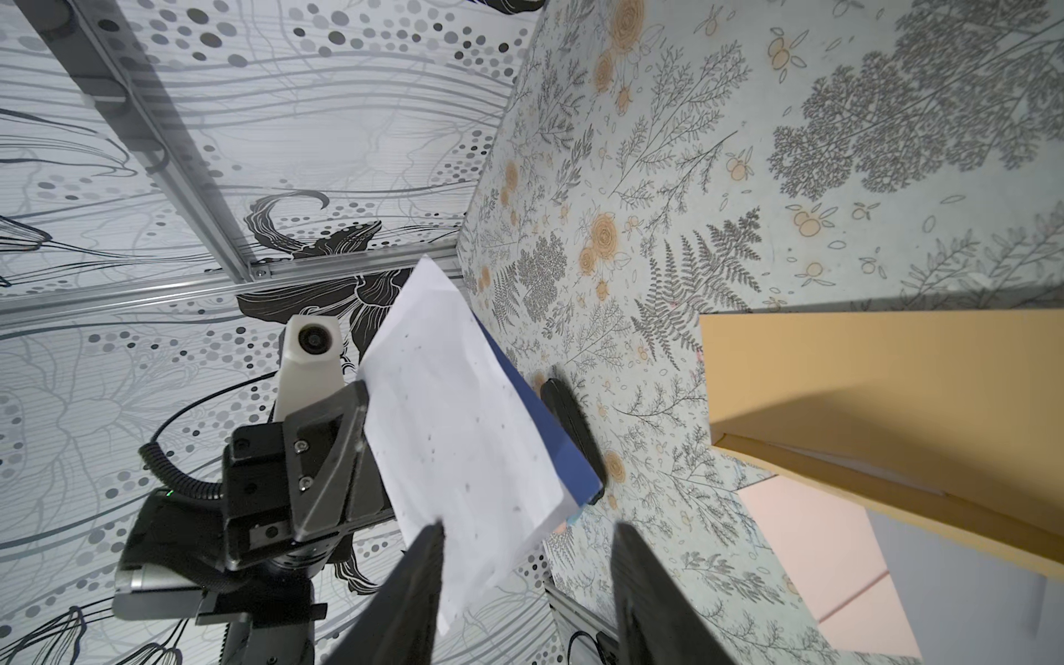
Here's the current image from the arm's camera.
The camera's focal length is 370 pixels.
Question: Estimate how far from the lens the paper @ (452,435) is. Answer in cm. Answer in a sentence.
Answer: I'd estimate 15.1cm.

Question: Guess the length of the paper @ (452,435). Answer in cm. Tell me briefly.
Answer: Around 12.1cm, longest side.

